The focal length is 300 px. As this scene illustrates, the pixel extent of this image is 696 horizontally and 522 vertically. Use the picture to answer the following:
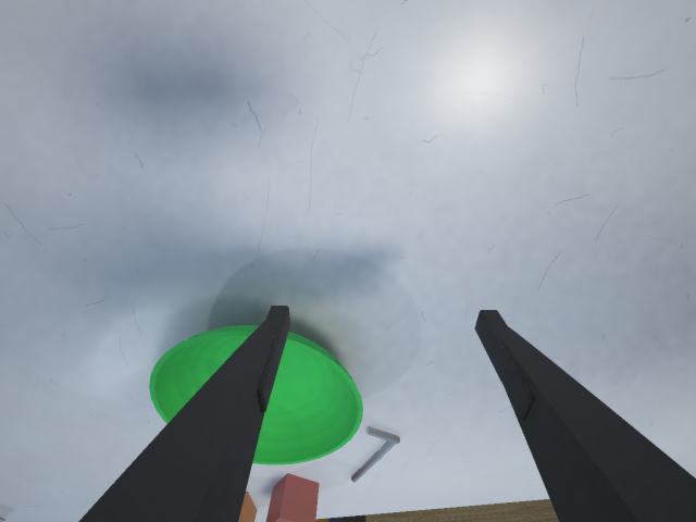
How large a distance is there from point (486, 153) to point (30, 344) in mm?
300

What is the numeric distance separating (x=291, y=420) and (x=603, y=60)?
0.262 meters

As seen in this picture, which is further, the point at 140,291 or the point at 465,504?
the point at 465,504

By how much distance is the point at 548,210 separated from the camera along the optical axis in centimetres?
14.6

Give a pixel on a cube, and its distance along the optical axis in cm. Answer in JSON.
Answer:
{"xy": [294, 500], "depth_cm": 26.3}

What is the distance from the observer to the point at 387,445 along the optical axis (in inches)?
9.61

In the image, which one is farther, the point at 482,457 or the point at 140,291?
the point at 482,457

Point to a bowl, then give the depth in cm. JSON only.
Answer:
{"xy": [297, 401], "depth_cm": 21.8}

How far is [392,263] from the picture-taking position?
163 mm

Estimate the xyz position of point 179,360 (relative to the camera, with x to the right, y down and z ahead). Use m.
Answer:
(-0.101, 0.060, 0.180)

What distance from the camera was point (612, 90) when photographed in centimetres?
12.1

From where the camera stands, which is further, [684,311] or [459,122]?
[684,311]

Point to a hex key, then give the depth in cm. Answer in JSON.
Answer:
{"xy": [378, 454], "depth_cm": 25.0}

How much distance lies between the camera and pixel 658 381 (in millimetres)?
205

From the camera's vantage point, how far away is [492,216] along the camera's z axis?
0.488 feet

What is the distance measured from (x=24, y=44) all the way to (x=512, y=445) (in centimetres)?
37.6

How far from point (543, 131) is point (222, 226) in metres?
0.156

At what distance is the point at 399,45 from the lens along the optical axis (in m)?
0.115

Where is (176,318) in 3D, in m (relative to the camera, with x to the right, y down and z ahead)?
(-0.106, 0.035, 0.186)

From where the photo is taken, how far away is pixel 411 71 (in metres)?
0.119
